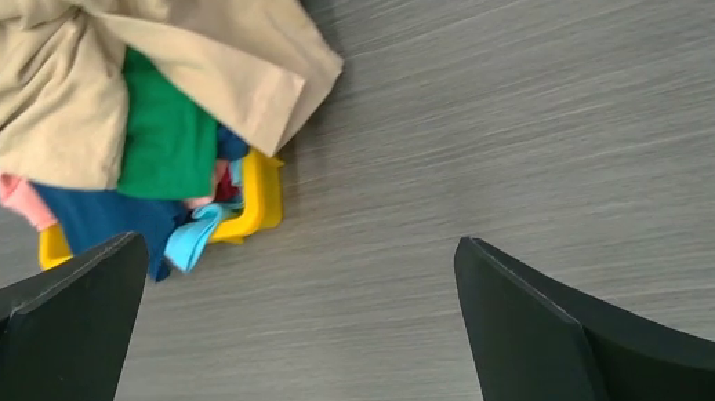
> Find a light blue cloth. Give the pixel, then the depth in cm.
<188, 241>, 41.0 cm
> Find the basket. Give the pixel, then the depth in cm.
<257, 200>, 39.8 cm
